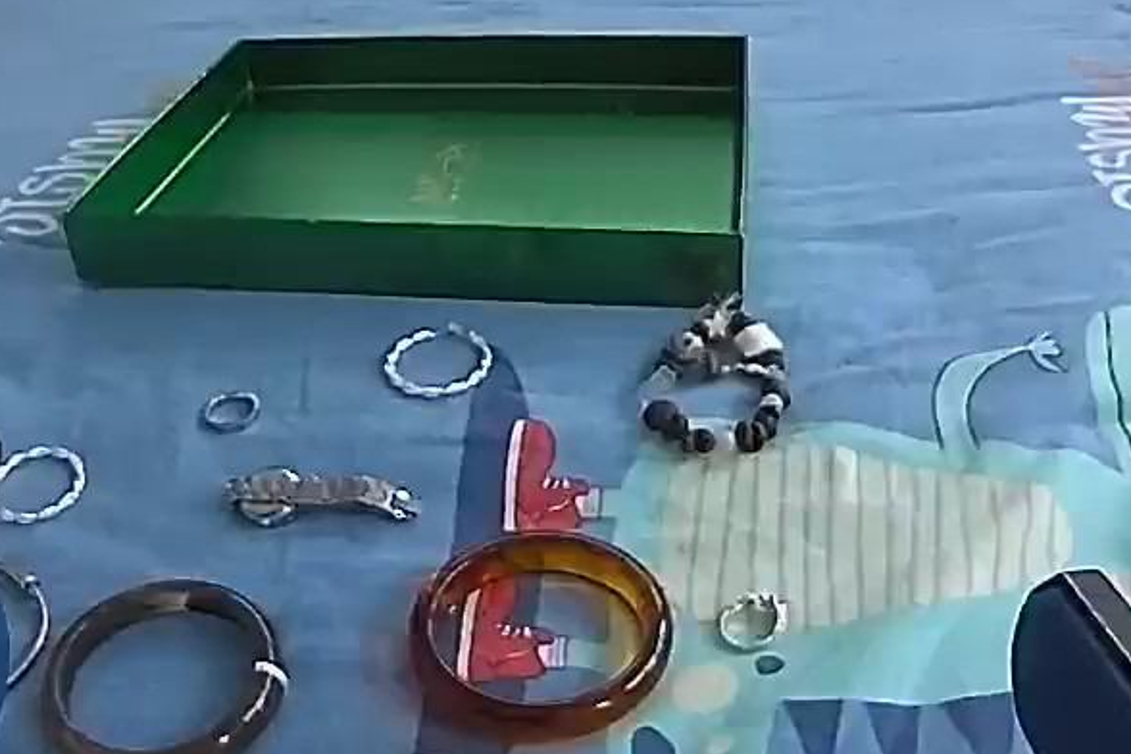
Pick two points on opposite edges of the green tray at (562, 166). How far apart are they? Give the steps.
Real size: about 31.2 cm
Edges: (117, 158), (742, 172)
Apparent size = sqrt((742 - 117)^2 + (172 - 158)^2) = 625 px
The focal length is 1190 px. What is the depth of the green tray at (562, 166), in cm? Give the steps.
Distance = focal length * real size / apparent size = 1190 * 31.2 / 625 = 59.4 cm
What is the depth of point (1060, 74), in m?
0.661
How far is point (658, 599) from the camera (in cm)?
33.8
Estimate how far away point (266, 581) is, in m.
0.366
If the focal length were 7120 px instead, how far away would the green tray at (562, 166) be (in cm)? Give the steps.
Distance = focal length * real size / apparent size = 7120 * 31.2 / 625 = 355.4 cm
